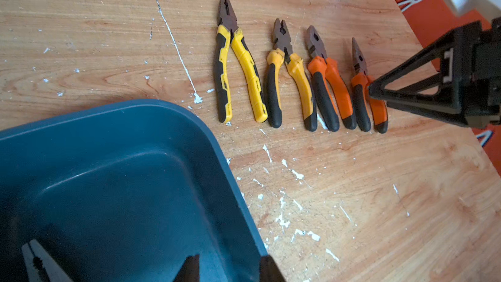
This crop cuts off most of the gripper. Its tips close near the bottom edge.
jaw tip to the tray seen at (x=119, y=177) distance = 13.0cm
